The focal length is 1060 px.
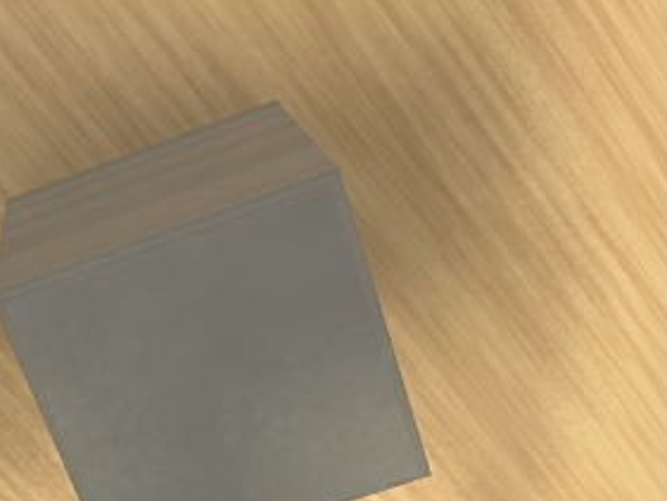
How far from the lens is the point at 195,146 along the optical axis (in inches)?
4.08

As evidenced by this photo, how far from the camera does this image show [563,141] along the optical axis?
12.0cm

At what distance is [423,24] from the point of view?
0.370 ft

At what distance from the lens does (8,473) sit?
11.9cm
